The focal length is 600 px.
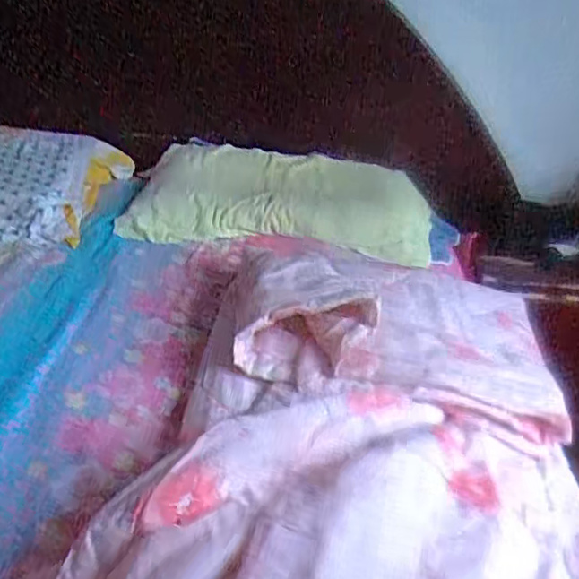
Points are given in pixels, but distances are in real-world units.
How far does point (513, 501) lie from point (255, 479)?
0.979 ft

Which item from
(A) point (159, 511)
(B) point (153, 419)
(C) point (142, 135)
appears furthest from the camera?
(C) point (142, 135)

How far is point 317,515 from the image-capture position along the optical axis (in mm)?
534

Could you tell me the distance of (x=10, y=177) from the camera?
1.327 meters

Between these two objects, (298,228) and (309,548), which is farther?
(298,228)

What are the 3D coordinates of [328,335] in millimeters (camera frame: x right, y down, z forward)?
(55, 65, 848)

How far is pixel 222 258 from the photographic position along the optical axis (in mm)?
1250

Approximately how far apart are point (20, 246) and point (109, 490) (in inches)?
27.57

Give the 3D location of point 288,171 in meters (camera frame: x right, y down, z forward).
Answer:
(-0.003, -0.289, 1.476)

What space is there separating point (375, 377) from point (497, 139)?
0.719 m

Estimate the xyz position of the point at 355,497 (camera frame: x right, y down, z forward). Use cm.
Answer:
(6.2, 19.5, 56.3)

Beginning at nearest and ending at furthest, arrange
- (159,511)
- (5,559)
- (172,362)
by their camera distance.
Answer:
1. (159,511)
2. (5,559)
3. (172,362)

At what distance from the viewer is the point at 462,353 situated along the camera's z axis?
848 mm

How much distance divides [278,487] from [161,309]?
21.04 inches

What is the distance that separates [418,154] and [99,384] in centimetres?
85.3

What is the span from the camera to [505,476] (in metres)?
0.707

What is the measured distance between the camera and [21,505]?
69.6 centimetres

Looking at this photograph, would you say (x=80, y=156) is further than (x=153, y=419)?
Yes

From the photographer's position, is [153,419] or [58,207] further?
[58,207]

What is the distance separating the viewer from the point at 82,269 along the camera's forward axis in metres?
1.170

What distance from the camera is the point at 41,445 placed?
775 mm

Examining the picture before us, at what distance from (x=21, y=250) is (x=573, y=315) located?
1.117 m

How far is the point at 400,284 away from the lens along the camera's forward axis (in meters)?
0.975
